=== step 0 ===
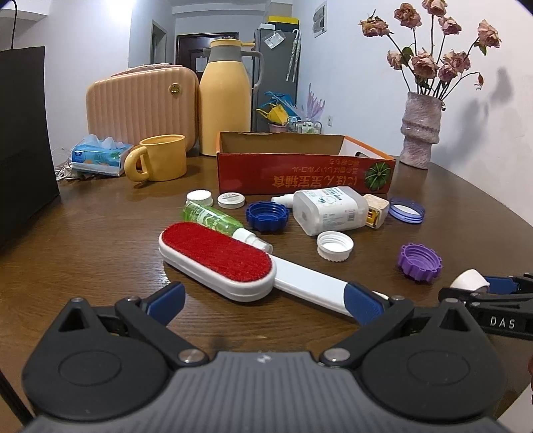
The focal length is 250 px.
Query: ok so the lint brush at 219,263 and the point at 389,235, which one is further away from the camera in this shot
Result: point at 389,235
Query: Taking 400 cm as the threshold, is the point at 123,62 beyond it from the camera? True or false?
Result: false
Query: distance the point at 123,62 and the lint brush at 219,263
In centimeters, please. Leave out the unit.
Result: 296.6
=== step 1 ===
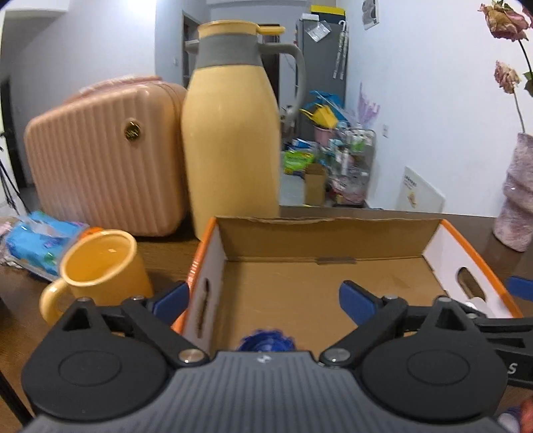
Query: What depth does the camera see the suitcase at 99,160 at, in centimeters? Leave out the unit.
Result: 29.5
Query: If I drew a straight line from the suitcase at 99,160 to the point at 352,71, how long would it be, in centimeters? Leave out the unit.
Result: 263.1
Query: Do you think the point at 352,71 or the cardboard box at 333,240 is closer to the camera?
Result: cardboard box at 333,240
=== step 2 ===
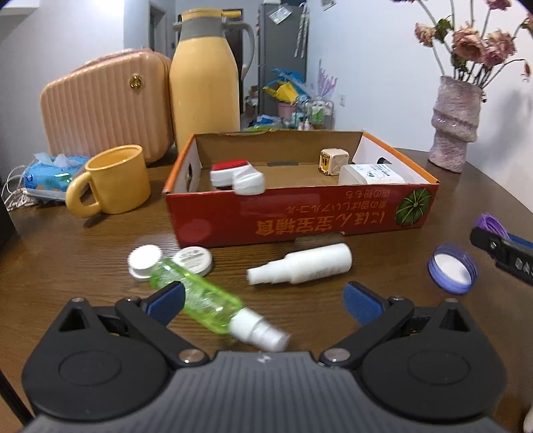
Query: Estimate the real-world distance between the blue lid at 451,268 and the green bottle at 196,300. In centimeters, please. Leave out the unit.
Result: 28.0
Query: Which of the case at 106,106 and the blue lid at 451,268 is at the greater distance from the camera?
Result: case
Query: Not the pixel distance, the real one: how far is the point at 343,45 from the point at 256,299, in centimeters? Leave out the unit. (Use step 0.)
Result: 203.9
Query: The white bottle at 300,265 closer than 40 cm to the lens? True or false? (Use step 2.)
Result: true
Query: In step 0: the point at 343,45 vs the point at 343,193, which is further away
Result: point at 343,45
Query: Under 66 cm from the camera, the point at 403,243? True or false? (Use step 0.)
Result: true
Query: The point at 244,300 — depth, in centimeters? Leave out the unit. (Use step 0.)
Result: 20.3
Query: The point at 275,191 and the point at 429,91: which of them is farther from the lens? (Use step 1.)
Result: point at 429,91
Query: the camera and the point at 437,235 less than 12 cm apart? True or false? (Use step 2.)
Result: false
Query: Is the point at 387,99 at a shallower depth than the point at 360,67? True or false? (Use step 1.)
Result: true
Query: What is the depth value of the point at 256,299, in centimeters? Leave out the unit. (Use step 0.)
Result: 20.7
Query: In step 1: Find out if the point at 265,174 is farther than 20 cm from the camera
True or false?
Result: true
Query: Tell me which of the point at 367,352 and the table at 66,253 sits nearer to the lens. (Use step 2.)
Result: point at 367,352
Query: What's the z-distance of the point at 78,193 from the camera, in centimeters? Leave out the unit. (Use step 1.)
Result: 32.1
